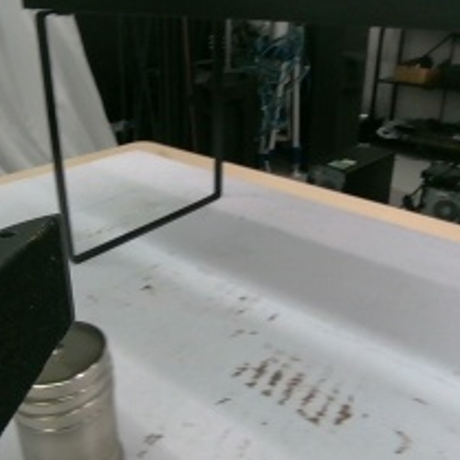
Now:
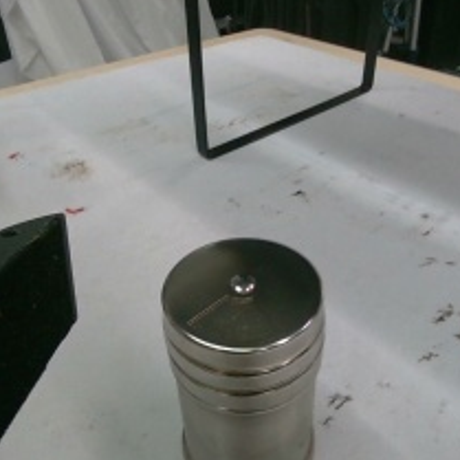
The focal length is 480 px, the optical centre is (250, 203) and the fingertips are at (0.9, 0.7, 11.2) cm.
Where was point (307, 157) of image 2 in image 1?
[159, 257]
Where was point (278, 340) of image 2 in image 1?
[77, 374]
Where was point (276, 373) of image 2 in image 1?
[77, 397]
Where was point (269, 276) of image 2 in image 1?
[76, 340]
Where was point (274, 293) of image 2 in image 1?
[75, 346]
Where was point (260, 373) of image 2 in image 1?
[67, 398]
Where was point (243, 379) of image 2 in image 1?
[55, 403]
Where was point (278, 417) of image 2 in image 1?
[82, 432]
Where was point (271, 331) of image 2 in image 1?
[73, 369]
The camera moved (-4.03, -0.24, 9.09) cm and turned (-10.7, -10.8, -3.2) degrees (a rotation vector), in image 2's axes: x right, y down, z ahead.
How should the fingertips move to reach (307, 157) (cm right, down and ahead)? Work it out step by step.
Same point in image 1: (159, 257)
Lens distortion: small
Corrected for the turn = (159, 257) rotated by (10.7, 10.8, 3.2) degrees = (251, 164)
Disparity in x = 251 - 307 = -56 px
Pixels from centre = 251 - 250 = 1 px
Depth = (focal length * move right - pixels from centre * move ahead) / disparity = (480 * (-4.03) - 1 * 9.09) / (-56) = (-1934.4 - 9.09) / (-56) = -1943.49 / (-56) = 34.7 cm
Right of the camera = (x - centre x) * depth / focal length = (307 - 250) * 34.7 / 480 = 4.1 cm
Down from the camera = (y - centre y) * depth / focal length = (157 - 203) * 34.7 / 480 = -3.3 cm
From the fingertips = (right, down, depth) - fingertips = (4.1, -3.3, 34.7) - (0.9, 0.7, 11.2) = (3.2, -4.0, 23.5) cm
Between the fingers? no
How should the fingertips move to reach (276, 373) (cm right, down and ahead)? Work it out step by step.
Same point in image 1: (77, 397)
Lens distortion: small
Corrected for the turn = (77, 397) rotated by (10.7, 10.8, 3.2) degrees = (173, 286)
Disparity in x = 173 - 276 = -103 px
Pixels from centre = 173 - 250 = -77 px
Depth = (focal length * move right - pixels from centre * move ahead) / disparity = (480 * (-4.03) - (-77) * 9.09) / (-103) = (-1934.4 - (-699.93)) / (-103) = -1234.47 / (-103) = 12.0 cm
Right of the camera = (x - centre x) * depth / focal length = (276 - 250) * 12.0 / 480 = 0.7 cm
Down from the camera = (y - centre y) * depth / focal length = (373 - 203) * 12.0 / 480 = 4.2 cm
From the fingertips = (right, down, depth) - fingertips = (0.7, 4.2, 12.0) - (0.9, 0.7, 11.2) = (-0.2, 3.5, 0.8) cm
Between the fingers? no
